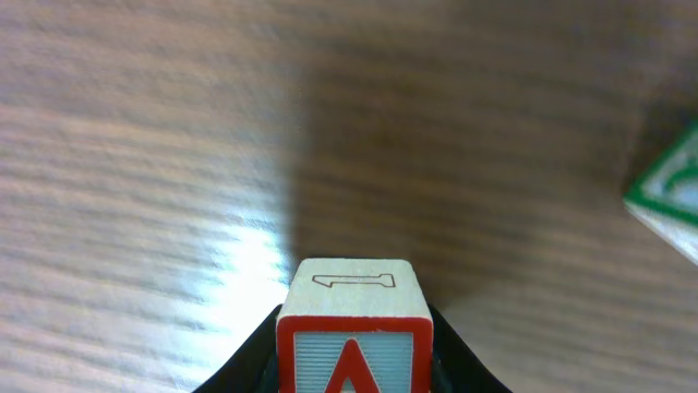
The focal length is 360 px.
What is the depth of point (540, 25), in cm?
8.0
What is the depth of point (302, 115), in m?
0.088
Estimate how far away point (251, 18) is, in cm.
8.3
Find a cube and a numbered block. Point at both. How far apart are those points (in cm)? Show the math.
Cube: at (662, 194), depth ~ 7.8 cm
Numbered block: at (354, 325), depth ~ 6.9 cm
Offset across the image ~ 7.3 cm
Depth offset = 7.8 - 6.9 = 0.9 cm
Straight-line distance = sqrt(offset across the image**2 + depth offset**2) = sqrt(7.3**2 + 0.9**2) = 7.4 cm
